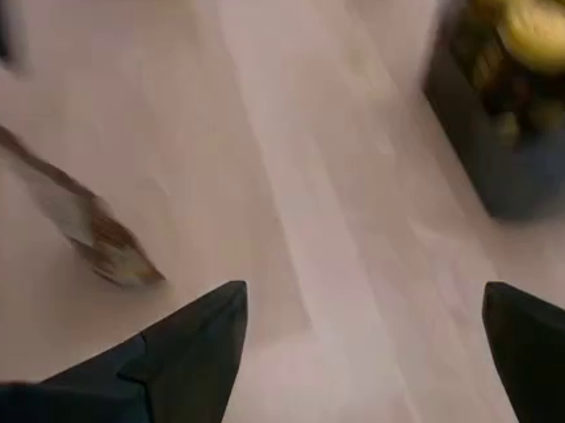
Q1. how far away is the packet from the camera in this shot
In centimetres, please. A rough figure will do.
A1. 20

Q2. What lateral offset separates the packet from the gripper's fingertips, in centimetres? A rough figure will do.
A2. left by 13

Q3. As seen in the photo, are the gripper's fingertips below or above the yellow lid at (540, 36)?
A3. Below.

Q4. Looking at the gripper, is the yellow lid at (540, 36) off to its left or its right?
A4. right

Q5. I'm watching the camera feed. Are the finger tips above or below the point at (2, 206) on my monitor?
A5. Below.

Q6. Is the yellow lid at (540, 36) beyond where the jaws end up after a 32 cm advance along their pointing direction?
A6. No.

